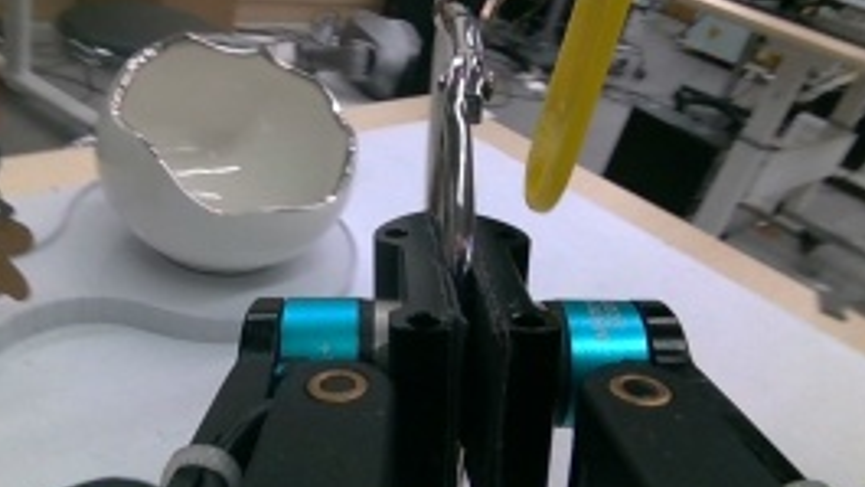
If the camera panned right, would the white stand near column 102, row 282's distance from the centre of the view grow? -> Yes.
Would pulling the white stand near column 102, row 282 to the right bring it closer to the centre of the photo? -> Yes.
